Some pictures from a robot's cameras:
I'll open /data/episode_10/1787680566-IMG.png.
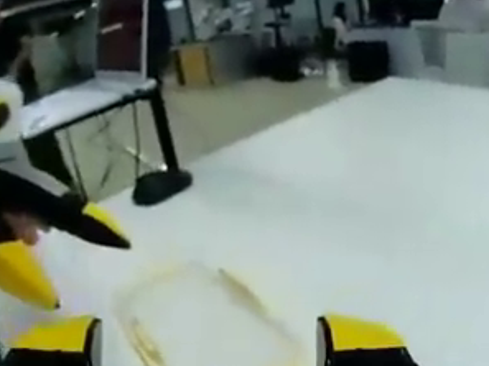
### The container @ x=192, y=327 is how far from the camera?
0.29 meters.

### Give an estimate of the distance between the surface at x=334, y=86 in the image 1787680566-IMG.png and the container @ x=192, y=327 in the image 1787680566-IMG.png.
4.27 meters.

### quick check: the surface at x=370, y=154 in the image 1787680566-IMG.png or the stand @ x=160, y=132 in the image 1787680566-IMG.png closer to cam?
The surface at x=370, y=154 in the image 1787680566-IMG.png.

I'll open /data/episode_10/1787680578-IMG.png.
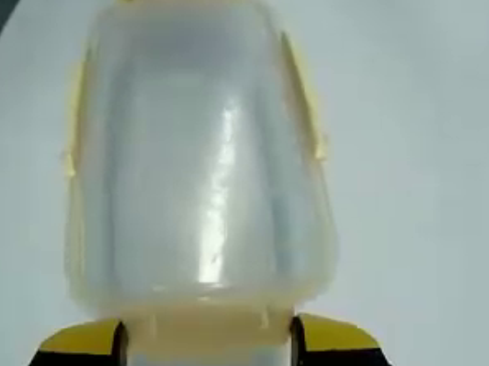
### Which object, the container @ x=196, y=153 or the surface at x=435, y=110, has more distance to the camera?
The surface at x=435, y=110.

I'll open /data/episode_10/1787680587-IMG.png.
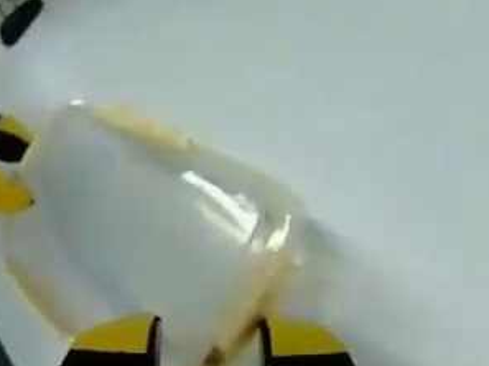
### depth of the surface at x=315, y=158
0.21 meters.

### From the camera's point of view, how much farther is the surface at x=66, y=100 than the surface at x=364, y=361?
0.17 meters.

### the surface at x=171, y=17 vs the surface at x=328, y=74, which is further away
The surface at x=171, y=17.

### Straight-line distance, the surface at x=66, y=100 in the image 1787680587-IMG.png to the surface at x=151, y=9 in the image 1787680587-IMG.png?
0.14 meters.

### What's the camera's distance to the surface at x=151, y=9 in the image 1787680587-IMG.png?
0.33 meters.

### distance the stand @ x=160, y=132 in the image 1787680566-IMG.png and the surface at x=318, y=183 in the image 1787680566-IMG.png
0.48 meters.

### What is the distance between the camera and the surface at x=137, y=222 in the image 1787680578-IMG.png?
0.18 meters.

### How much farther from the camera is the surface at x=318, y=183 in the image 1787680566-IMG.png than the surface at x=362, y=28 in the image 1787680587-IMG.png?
0.28 meters.

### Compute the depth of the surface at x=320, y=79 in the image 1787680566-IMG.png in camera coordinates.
4.63 meters.

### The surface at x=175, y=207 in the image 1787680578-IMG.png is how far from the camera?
0.19 meters.

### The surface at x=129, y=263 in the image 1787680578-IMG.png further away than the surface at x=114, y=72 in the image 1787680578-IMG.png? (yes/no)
No.

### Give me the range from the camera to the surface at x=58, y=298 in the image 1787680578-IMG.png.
0.18 meters.

